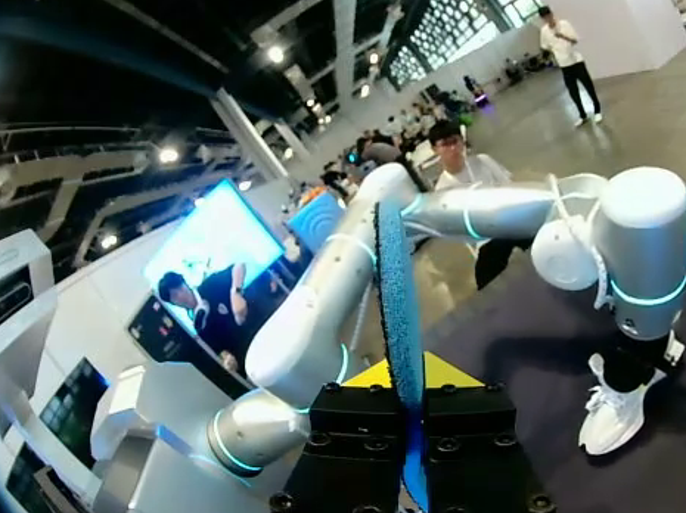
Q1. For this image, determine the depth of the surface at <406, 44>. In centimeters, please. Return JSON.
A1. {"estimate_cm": 612.2}

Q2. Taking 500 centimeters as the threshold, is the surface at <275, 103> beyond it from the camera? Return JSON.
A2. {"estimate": true}

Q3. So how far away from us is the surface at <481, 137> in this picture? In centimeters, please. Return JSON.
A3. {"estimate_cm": 540.4}

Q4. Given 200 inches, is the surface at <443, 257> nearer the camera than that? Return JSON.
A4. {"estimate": true}

